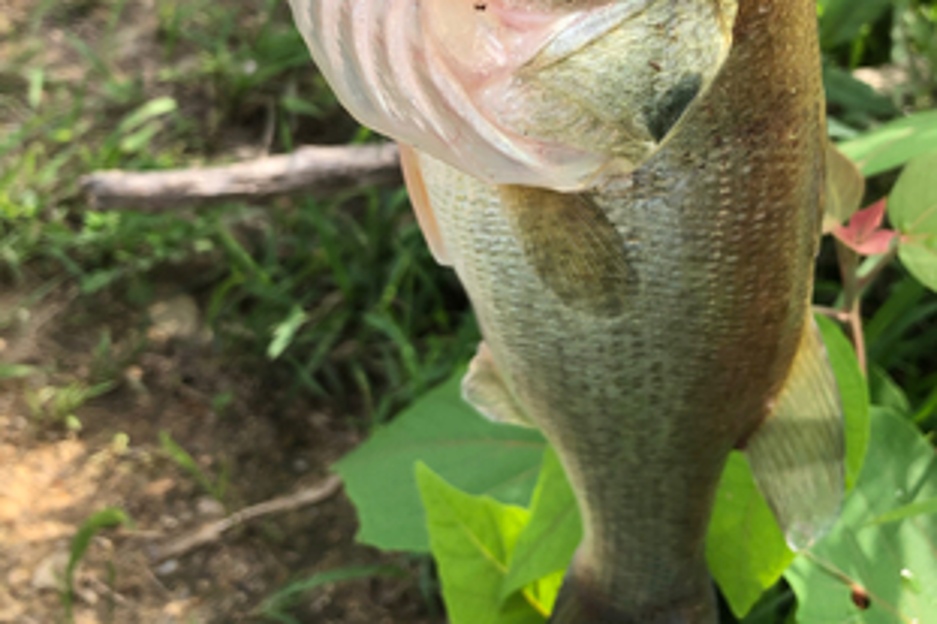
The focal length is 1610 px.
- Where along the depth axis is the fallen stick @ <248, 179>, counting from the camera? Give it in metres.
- I'd say 1.028 metres.
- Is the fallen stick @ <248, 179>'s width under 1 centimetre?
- no
